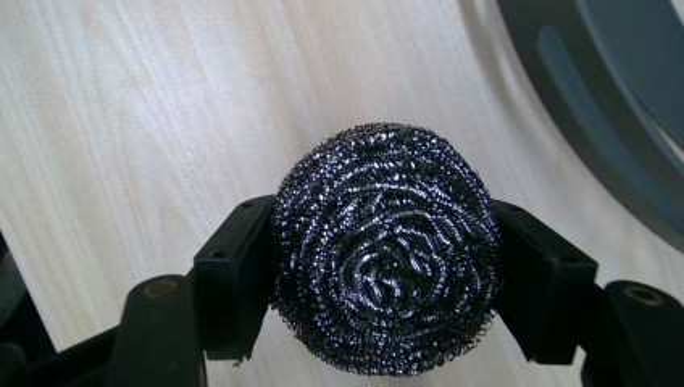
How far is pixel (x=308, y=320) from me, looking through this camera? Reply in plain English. Pixel (x=308, y=320) sits about 0.078 m away.
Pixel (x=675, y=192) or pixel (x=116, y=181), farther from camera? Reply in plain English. That would be pixel (x=116, y=181).
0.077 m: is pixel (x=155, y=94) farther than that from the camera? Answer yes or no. Yes
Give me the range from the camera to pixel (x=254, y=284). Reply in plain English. Depth: 0.075 m.
